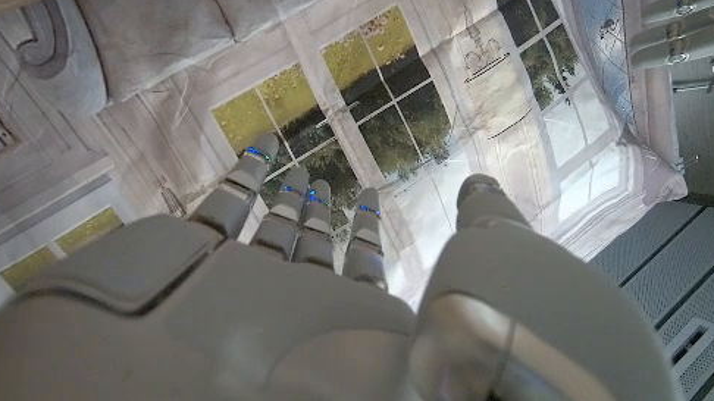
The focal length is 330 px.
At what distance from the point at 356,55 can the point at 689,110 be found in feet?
6.450

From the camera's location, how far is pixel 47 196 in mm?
424

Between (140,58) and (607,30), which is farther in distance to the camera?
(607,30)

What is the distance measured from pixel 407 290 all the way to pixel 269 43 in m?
0.454

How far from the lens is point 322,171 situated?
539 millimetres

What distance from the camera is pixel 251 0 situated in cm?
46.4

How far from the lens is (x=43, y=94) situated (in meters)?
0.399

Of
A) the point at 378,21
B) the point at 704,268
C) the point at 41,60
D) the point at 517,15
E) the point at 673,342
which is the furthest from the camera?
the point at 704,268

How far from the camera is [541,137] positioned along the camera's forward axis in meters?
0.654

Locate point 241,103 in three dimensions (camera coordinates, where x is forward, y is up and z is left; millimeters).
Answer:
(486, 138, 177)

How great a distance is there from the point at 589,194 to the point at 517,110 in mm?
286

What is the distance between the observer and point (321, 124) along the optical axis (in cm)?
53.0

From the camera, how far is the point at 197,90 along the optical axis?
462mm

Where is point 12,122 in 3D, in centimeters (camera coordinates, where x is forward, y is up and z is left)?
(39.2, 9.2, 44.2)

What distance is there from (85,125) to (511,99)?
2.260ft

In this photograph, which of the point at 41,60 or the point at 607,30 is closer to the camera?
the point at 41,60

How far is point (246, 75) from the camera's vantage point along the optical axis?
0.481 metres

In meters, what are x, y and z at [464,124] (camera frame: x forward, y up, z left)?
(0.585, 0.126, -0.189)

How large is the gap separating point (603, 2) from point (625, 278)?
1.335 metres

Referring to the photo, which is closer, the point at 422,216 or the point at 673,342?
the point at 422,216

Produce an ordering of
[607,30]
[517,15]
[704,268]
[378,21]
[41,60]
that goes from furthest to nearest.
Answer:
[704,268]
[607,30]
[517,15]
[378,21]
[41,60]

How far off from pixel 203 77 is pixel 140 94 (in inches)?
3.50

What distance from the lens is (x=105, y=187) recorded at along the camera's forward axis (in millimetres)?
451
